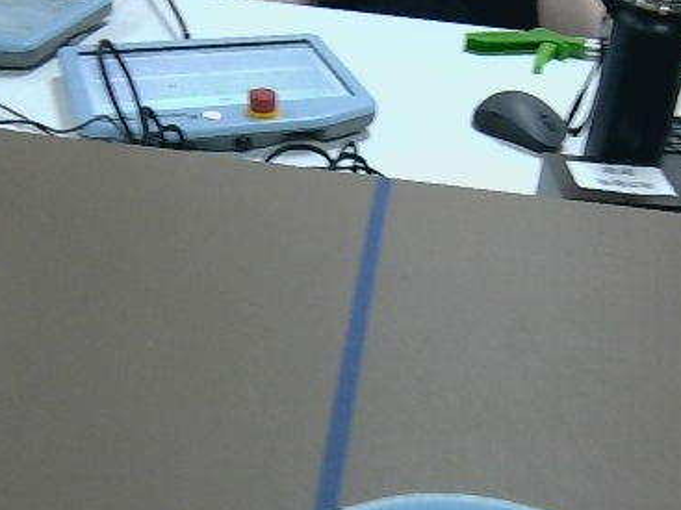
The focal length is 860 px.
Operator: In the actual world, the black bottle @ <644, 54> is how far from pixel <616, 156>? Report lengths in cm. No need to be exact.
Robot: 9 cm
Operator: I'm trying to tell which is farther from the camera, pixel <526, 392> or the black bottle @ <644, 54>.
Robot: The black bottle @ <644, 54>
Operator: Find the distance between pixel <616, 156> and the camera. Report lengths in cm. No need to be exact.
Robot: 73 cm
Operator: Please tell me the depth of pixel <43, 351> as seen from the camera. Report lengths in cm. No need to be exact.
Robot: 43 cm
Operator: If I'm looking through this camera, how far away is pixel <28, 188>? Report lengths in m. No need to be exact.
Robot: 0.56 m
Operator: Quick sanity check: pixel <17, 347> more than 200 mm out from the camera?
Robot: Yep
